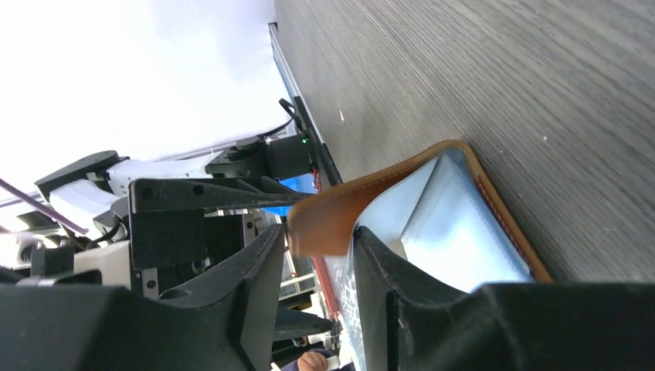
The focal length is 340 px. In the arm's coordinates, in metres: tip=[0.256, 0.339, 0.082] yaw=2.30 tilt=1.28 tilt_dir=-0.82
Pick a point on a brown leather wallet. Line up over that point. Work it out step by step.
Brown leather wallet: pixel (321, 218)
Where the gripper would land: (395, 210)
Offset right in the picture ≈ 0.003 m
Offset up in the picture ≈ 0.014 m (as if seen from straight overhead; perspective puts the point's pixel below the landing spot)
Picture right, in the arm's axes = (cos(yaw), sin(yaw)) = (cos(2.30), sin(2.30)) = (-0.666, 0.746)
Picture up, in the arm's axes = (-sin(yaw), cos(yaw)) = (-0.746, -0.666)
Move = offset right × picture right + offset up × picture up = 0.003 × (-0.666, 0.746) + 0.014 × (-0.746, -0.666) = (-0.012, -0.007) m
New position = tip + move = (0.256, 0.339) + (-0.012, -0.007) = (0.244, 0.332) m
Length of the move = √((-0.012)² + (-0.007)²) = 0.014 m
Lined up already (within 0.02 m)? 0.014 < 0.02, so yes
